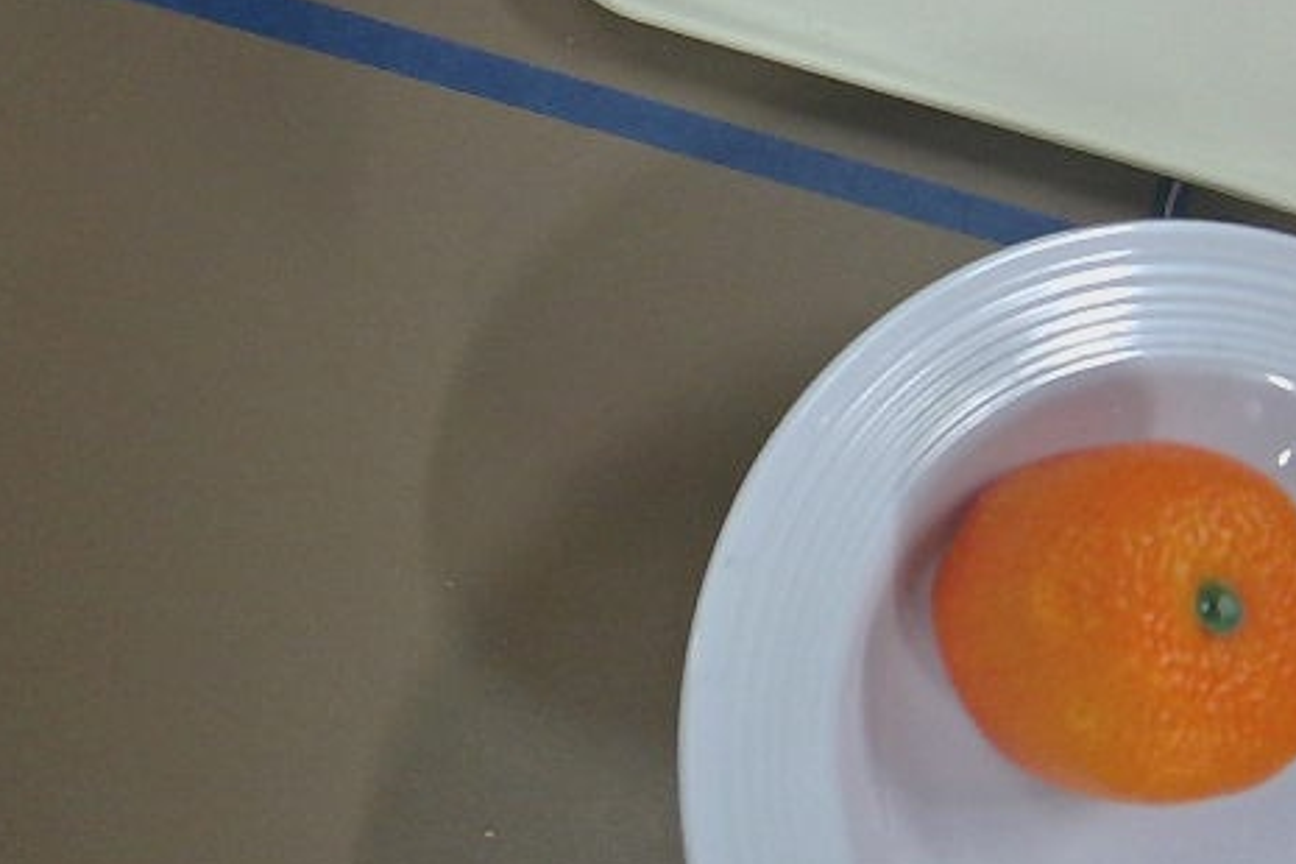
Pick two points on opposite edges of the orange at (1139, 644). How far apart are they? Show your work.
Physical span ≈ 6.8 cm
Edge pixels: (1139, 444), (1139, 798)
Span in the image = 798 − 444 = 354 px
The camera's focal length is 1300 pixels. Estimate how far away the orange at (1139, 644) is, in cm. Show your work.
Depth = focal length × physical span ÷ span in the image = 1300 × 6.8 ÷ 354 = 25.0 cm
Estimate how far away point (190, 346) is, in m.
0.281
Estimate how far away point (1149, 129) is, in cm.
32.6
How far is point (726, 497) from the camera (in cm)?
31.5
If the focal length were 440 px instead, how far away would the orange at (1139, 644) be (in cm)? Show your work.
Depth = focal length × physical span ÷ span in the image = 440 × 6.8 ÷ 354 = 8.5 cm
